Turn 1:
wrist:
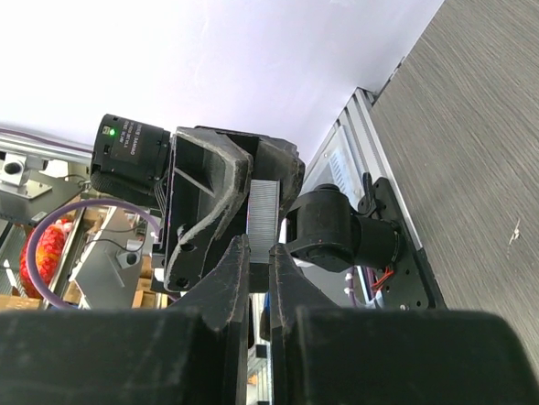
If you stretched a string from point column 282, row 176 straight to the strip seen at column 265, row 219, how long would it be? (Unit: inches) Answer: 1.1 inches
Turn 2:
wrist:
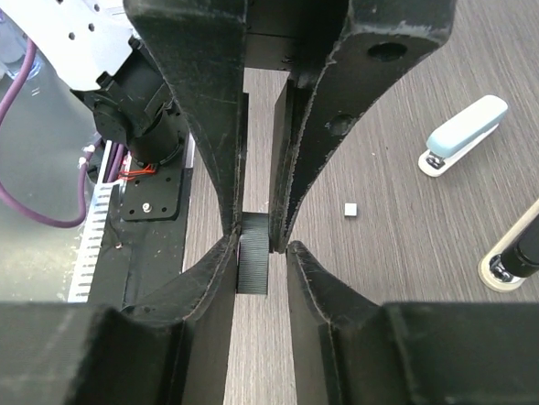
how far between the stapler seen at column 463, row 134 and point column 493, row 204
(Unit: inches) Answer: 3.2 inches
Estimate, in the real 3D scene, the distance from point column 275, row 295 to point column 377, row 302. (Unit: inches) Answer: 3.9 inches
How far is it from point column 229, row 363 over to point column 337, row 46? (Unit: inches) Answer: 12.8 inches
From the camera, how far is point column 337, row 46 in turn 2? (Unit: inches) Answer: 2.8 inches
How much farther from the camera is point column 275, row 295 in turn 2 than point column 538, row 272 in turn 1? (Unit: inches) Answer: 2.7 inches
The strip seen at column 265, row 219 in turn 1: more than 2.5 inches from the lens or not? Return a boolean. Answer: True
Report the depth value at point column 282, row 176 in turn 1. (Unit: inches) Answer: 6.8 inches
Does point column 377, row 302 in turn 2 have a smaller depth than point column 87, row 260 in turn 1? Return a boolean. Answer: True
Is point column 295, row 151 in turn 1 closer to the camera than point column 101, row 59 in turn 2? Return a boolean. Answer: True
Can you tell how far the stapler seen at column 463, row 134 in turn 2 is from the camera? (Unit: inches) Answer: 13.7 inches
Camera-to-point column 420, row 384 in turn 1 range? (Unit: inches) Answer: 1.2 inches
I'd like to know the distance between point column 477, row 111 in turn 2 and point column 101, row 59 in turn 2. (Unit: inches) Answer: 14.3 inches
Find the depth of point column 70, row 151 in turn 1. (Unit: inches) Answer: 26.8 inches
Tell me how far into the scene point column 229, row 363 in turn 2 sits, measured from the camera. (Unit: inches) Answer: 13.2 inches
